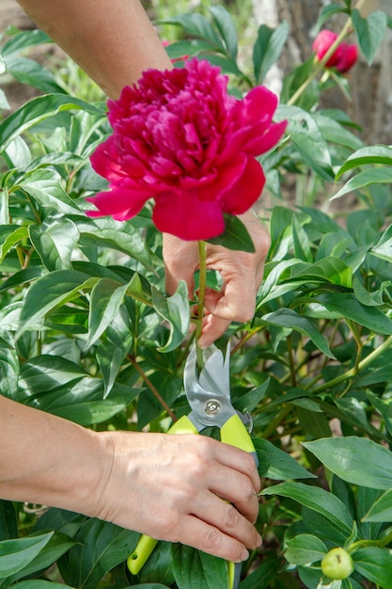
Query: how wide would u say the pink peony flower seen at (x=185, y=150) is
A rough figure will do.
Result: About 6 inches, judging by the image.
Query: What is the true length of the green shears handle seen at (x=146, y=539), not its size in pixels? A rough figure will do.
Result: My estimate is 5 inches.
Query: Estimate the actual length of the pruning shears. A rough figure will do.
Result: It comes to about 8 inches.
Query: Tell me the distance between the camera and the pruning shears. A rough figure will do.
Result: 36 inches or so.
Query: what is distance of the pink peony flower seen at (x=185, y=150) to the camera
A rough figure will do.
Result: Depth: 28 inches.
Query: Does a 1 inch opening suffice to grasp the pruning shears across its width? True or false?
Result: False
